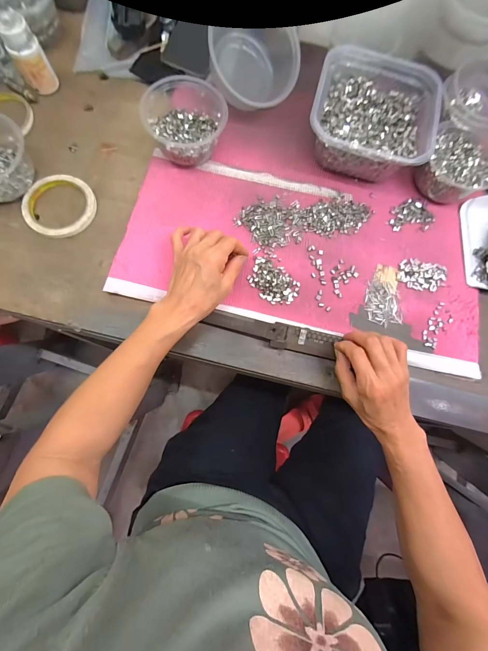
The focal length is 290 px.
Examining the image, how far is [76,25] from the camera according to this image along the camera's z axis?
1.581ft

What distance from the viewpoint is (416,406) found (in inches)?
15.72

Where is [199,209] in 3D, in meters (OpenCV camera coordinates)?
(-0.067, -0.173, 0.438)

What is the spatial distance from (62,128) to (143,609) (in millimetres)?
601

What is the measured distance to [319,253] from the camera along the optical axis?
43.0 centimetres

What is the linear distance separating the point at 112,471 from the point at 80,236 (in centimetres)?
70.0

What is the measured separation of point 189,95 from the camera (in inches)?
18.92

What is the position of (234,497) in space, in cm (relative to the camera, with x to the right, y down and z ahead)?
(-1.5, 25.4, 43.3)

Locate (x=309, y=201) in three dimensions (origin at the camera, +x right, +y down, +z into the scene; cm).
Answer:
(10.0, -18.8, 44.6)

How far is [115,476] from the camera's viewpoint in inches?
33.06

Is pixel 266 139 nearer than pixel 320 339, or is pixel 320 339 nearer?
pixel 320 339

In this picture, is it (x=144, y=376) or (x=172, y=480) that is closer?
(x=144, y=376)

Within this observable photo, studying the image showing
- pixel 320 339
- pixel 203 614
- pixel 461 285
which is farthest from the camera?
pixel 461 285

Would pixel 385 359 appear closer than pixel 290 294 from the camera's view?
Yes

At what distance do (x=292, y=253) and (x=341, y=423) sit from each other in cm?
31.5

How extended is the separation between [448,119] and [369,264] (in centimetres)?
26.9

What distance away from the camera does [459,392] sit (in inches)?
16.06

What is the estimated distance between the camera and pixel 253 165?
459 mm

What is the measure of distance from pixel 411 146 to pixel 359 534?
1.988ft

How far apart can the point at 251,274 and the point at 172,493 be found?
347 millimetres

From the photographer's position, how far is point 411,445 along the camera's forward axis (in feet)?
1.104

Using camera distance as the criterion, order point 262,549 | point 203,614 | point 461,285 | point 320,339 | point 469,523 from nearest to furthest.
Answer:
point 203,614, point 262,549, point 320,339, point 461,285, point 469,523

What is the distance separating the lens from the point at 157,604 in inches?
7.85
